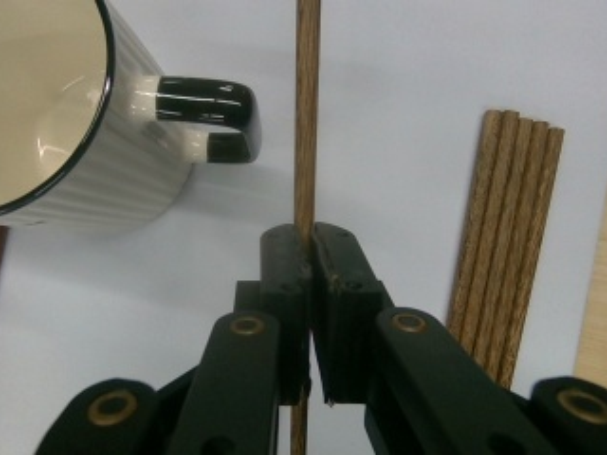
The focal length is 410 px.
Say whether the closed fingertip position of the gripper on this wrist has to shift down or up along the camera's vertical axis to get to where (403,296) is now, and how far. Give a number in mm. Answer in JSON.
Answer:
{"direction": "down", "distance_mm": 24}

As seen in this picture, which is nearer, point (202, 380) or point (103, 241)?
point (202, 380)

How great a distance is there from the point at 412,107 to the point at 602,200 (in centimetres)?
9.7

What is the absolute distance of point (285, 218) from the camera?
202mm

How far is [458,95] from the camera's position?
20.4 centimetres

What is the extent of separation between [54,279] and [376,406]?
189 mm

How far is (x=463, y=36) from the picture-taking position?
205 millimetres

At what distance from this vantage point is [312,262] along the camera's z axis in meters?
0.102

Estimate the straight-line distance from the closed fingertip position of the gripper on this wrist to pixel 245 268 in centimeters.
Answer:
9.3

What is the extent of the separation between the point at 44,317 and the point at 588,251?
0.267 meters

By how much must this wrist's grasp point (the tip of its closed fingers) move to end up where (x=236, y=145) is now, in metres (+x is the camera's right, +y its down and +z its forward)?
(-0.028, -0.044, 0.061)

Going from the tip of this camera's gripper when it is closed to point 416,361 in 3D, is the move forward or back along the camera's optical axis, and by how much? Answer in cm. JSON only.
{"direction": "back", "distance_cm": 4.9}

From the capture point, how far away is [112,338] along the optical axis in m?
0.200

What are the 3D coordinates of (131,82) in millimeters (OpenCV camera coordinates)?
(-50, -43, 116)

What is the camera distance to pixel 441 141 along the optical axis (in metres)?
0.203

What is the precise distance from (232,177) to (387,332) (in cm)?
14.7

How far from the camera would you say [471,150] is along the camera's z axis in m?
0.203

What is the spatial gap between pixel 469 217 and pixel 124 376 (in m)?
0.185

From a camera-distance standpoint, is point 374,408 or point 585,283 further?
point 585,283

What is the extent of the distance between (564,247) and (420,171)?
0.074 metres

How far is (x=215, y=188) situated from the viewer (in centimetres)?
20.3

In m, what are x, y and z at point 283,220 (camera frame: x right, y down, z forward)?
(-0.010, -0.003, 0.202)

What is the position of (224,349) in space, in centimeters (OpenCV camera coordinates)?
(-1.3, 1.9, 6.5)

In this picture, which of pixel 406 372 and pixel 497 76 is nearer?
pixel 406 372

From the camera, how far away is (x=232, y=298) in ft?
0.658
